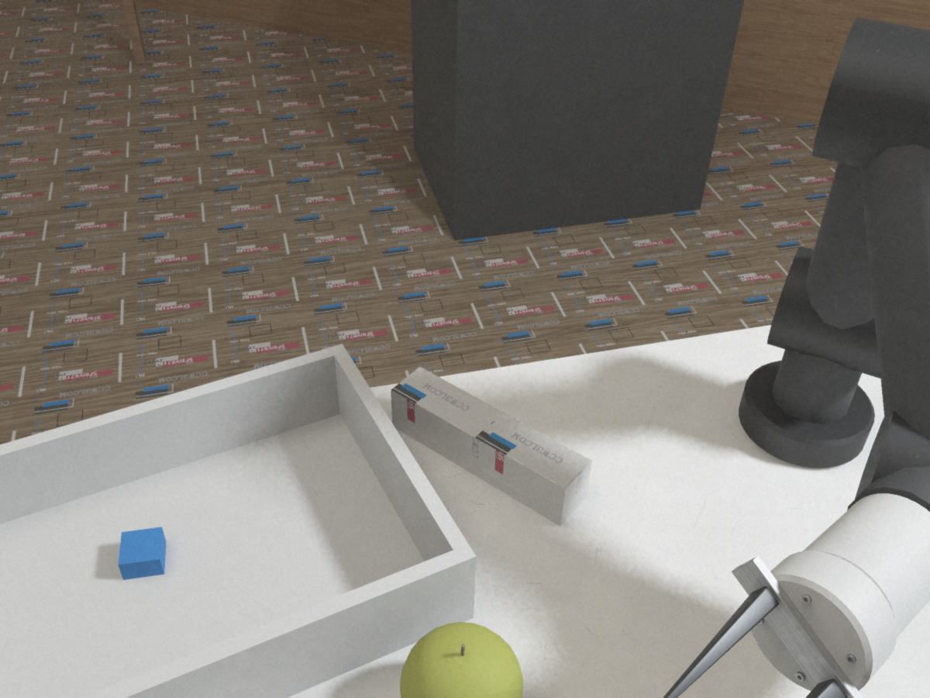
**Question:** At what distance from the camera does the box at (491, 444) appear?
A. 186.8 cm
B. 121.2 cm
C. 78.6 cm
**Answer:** C

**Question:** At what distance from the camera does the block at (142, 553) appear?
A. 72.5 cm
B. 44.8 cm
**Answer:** A

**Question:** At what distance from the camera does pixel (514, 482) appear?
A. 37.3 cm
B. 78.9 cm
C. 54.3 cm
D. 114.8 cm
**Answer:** B

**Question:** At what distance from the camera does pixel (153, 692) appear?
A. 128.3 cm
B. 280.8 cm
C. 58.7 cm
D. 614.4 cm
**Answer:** C

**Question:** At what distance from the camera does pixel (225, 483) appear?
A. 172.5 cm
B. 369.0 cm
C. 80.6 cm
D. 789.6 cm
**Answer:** C

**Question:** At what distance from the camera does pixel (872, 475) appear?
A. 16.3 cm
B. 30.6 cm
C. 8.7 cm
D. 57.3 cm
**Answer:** D

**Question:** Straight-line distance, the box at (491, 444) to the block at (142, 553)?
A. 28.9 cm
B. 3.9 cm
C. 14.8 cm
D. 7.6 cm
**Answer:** A

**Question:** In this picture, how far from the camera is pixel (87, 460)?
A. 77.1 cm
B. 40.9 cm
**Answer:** A

